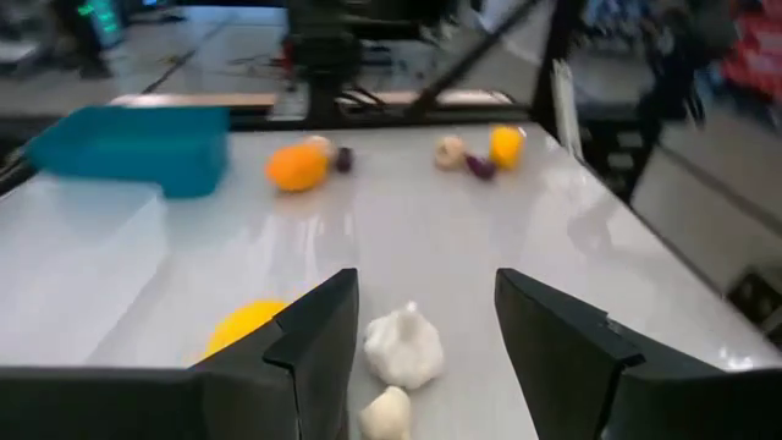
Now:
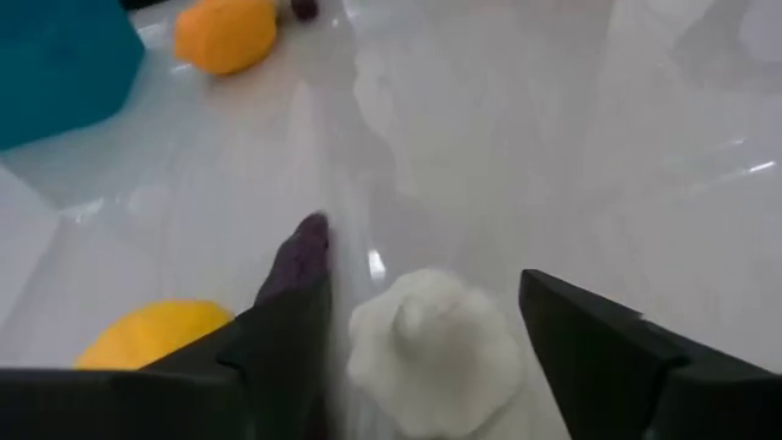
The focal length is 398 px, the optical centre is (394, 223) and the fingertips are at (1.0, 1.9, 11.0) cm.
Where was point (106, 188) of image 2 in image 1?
[201, 240]
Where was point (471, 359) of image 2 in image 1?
[420, 348]
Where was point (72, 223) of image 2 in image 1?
[179, 256]
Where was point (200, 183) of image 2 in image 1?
[268, 249]
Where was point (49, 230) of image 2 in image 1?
[162, 258]
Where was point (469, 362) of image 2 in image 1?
[422, 349]
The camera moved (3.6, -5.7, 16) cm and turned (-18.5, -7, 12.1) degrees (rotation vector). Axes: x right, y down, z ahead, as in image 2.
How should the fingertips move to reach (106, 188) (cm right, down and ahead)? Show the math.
In image 1: (201, 240)
Lens distortion: small
With the camera's turn undone = (201, 240) rotated by (18.5, 7, -12.1) degrees = (248, 147)
Parallax in x = 248 − 106 = 142 px
Pixels from centre = 248 − 394 = -146 px
Depth = (focal length × move right − pixels from centre × move ahead) ÷ parallax = (398 × 3.6 − (-146) × 16) ÷ 142 = (1432.8 − (-2336)) ÷ 142 = 3768.8 ÷ 142 = 26.5 cm
Right of the camera ≈ -19.4 cm
Down from the camera ≈ -2.3 cm
Offset = (right, down, depth) − fingertips = (-19.4, -2.3, 26.5) − (1.0, 1.9, 11.0) = (-20.4, -4.2, 15.5) cm
Is that point where the fingertips would close? no
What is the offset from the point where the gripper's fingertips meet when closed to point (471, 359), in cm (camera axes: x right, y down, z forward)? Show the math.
In image 1: (420, 348)
Lens distortion: small
With the camera's turn undone = (420, 348) rotated by (18.5, 7, -12.1) degrees = (479, 204)
Parallax in y = 204 − 359 = -155 px
Pixels from centre = 204 − 223 = -19 px
Depth = (focal length × move down − pixels from centre × move ahead) ÷ parallax = (398 × (-5.7) − (-19) × 16) ÷ (-155) = (-2268.6 − (-304)) ÷ (-155) = -1964.6 ÷ (-155) = 12.7 cm
Right of the camera = (x − centre x) × depth ÷ focal length = (471 − 394) × 12.7 ÷ 398 = 2.5 cm
Down from the camera = (y − centre y) × depth ÷ focal length = (359 − 223) × 12.7 ÷ 398 = 4.3 cm
Offset = (right, down, depth) − fingertips = (2.5, 4.3, 12.7) − (1.0, 1.9, 11.0) = (1.5, 2.4, 1.7) cm
Is that point where the fingertips would close? no
